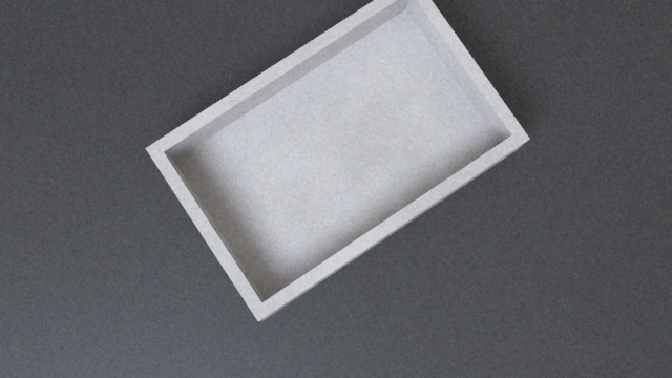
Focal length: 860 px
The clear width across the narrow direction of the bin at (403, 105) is 6.3 cm.
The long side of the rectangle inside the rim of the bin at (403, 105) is 10.5 cm.
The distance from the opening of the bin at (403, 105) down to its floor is 1.9 cm.
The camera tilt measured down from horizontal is 83°.
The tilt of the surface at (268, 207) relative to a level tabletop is 0°.
